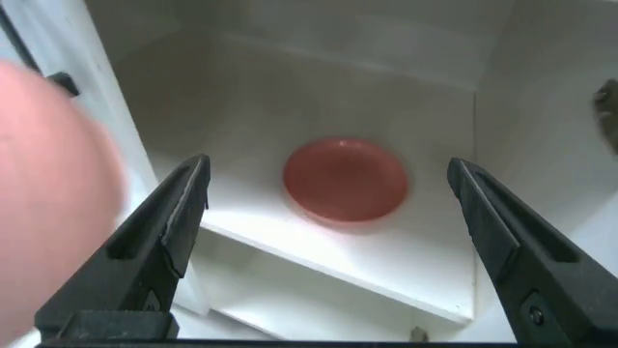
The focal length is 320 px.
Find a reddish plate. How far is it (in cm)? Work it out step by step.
Pixel: (344, 177)
Edges: (284, 180), (407, 180)
Span in pixels = 407 - 284 = 123 px
Actual span ≈ 17.2 cm
Depth = focal length · actual span / span in pixels = 320 · 17.2 / 123 = 44.7 cm
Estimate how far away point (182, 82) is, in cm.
65.0
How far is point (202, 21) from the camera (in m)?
0.777
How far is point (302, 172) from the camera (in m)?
0.454
